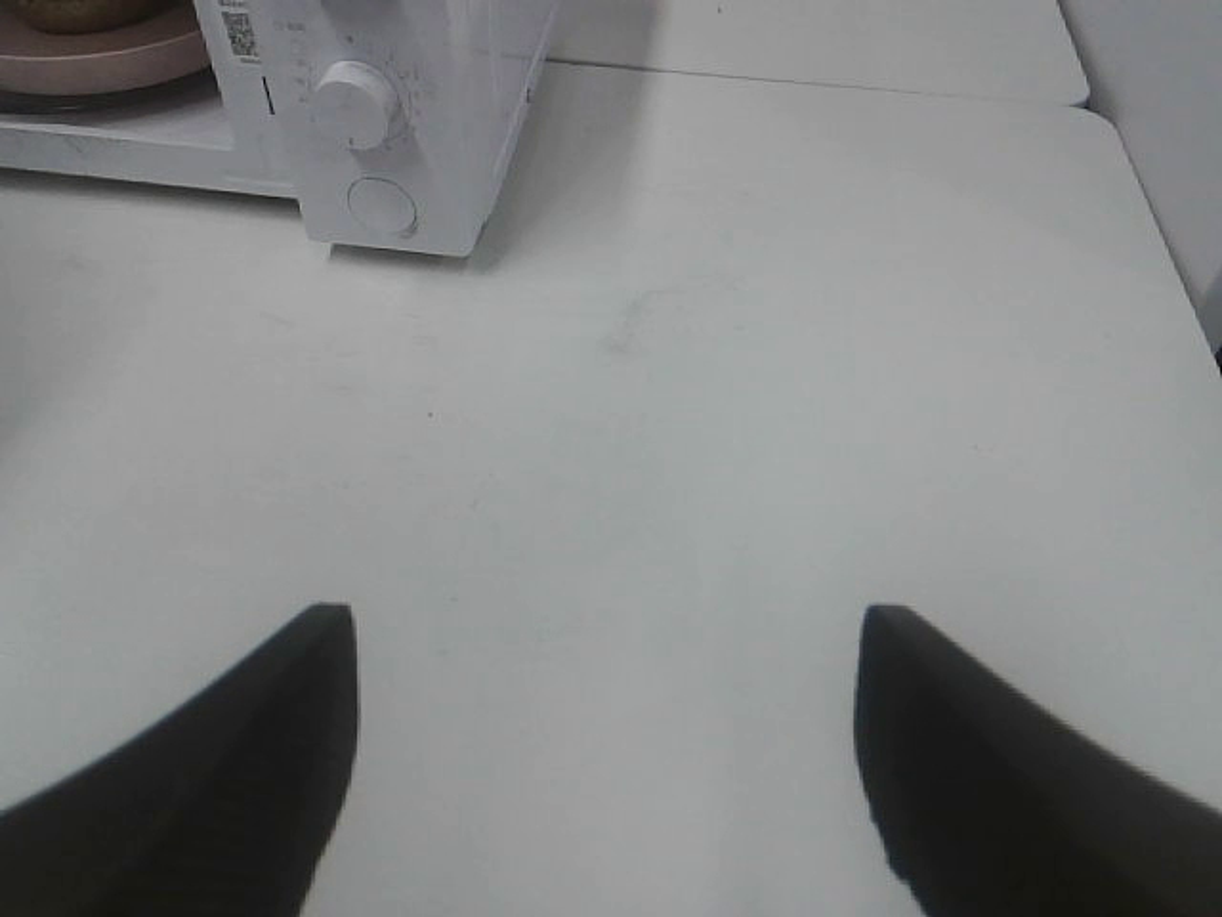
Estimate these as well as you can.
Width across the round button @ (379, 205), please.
35 millimetres
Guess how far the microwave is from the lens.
443 millimetres
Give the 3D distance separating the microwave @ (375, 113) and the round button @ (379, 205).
68 millimetres
